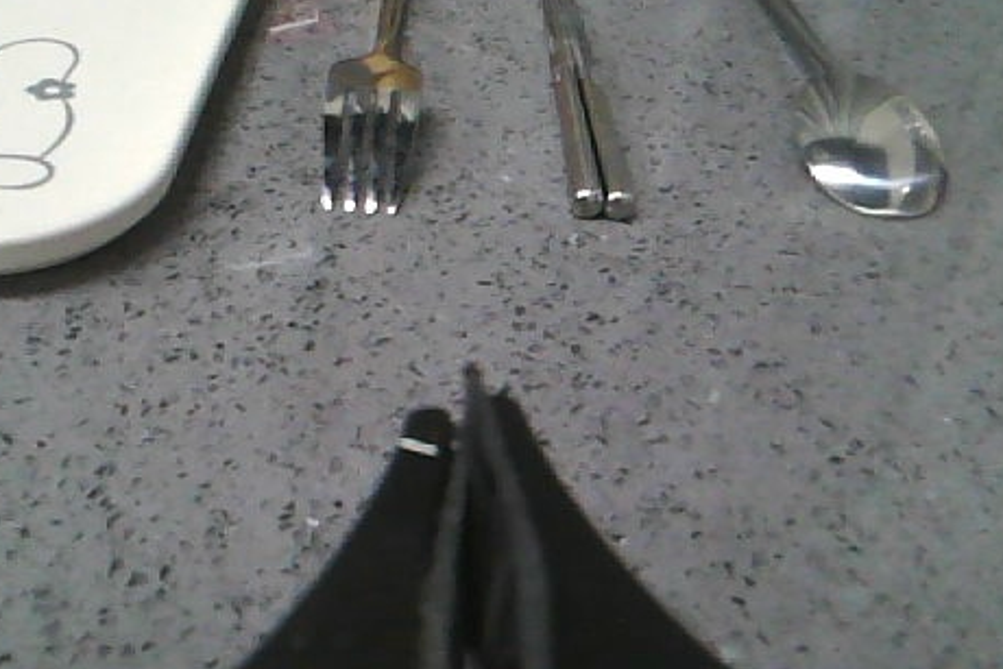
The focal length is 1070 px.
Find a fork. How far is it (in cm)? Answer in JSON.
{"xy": [376, 90], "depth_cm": 25.6}
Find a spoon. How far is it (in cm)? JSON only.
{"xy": [838, 99], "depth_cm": 29.8}
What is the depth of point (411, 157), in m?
0.254
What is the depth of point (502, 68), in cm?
30.3
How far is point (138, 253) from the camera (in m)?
0.223
